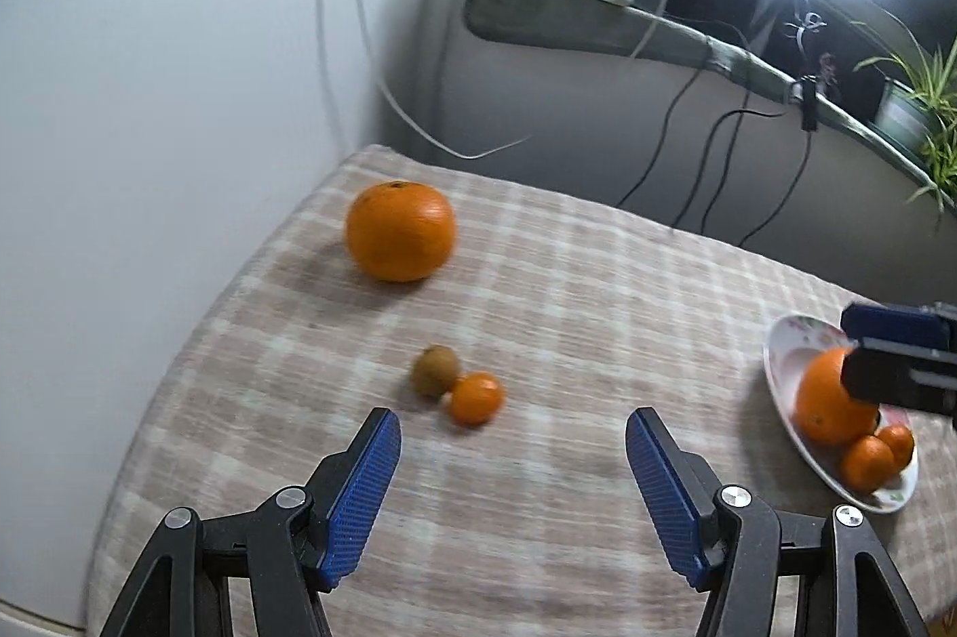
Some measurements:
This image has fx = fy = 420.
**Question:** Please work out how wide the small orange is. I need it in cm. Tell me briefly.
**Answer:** Around 2.5 cm, I'd say.

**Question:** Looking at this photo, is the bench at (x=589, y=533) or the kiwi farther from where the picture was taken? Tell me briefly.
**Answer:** My answer is the kiwi.

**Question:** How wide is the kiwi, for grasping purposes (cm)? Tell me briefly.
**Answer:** 2.4 cm

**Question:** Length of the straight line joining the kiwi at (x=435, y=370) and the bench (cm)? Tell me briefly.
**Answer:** Somewhere around 10.8 cm.

